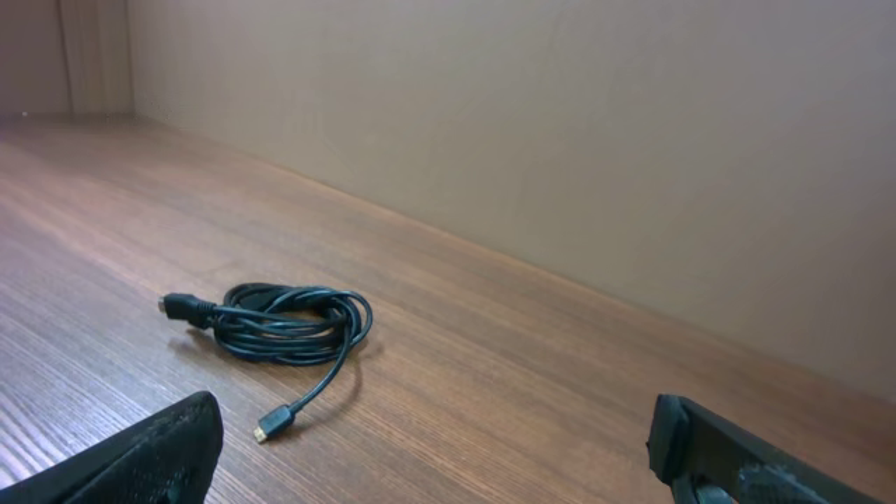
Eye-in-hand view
What's the distance between the gripper's fingertips and the small plug at pixel (277, 419)?
10 in
